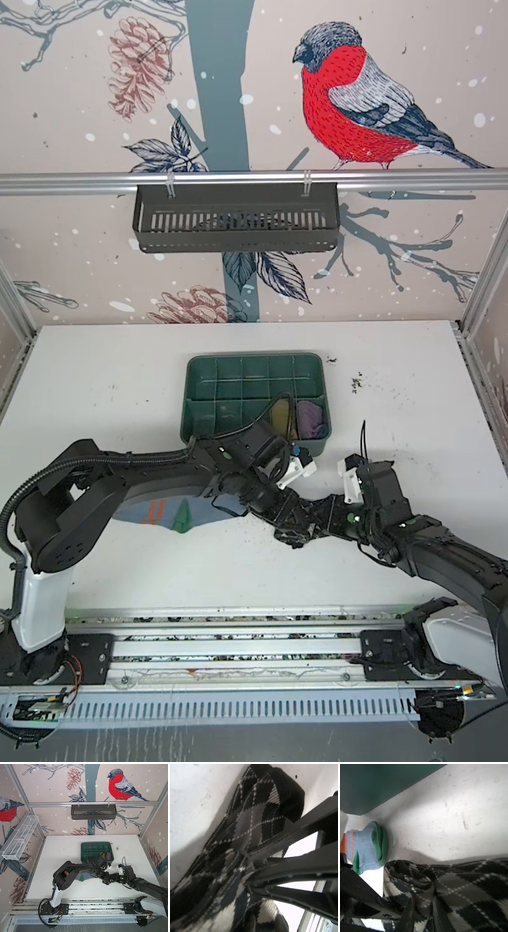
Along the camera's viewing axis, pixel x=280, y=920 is 82 mm out.
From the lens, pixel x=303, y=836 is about 81 mm away.
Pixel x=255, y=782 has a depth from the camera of 101 mm.
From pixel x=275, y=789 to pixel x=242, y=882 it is 78 mm.
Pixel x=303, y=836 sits 81 mm from the camera.
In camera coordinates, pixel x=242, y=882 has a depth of 76 mm.
